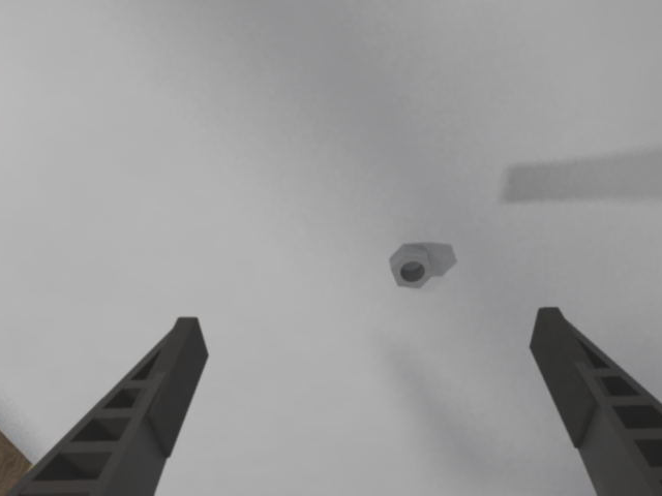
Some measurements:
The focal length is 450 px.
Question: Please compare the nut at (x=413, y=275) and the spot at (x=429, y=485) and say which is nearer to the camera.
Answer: nut at (x=413, y=275)

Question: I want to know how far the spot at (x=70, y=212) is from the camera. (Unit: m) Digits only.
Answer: 0.220

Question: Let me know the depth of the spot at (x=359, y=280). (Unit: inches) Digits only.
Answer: 9.2

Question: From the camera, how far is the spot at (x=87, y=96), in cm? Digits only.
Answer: 19.1

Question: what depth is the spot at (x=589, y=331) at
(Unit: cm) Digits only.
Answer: 24.7

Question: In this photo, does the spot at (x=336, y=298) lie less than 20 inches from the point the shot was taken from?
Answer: yes

